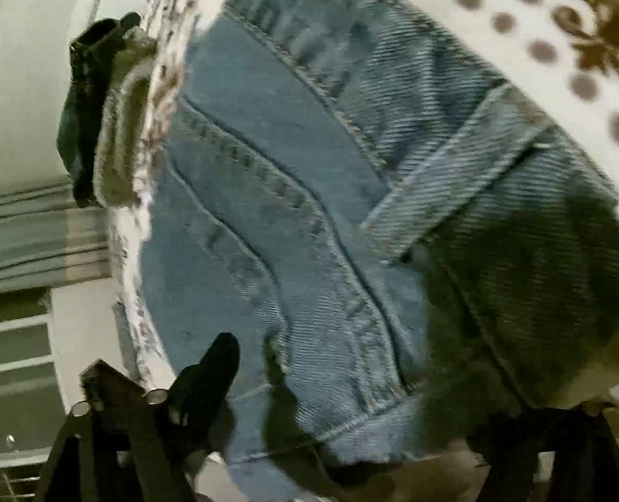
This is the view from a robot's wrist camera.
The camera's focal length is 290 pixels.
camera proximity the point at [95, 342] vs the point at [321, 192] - The point at [321, 192].
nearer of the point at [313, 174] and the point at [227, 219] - The point at [313, 174].
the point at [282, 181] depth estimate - 123 mm.
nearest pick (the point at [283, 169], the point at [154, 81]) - The point at [283, 169].
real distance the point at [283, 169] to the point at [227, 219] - 52 mm.
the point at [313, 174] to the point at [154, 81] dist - 375 mm.
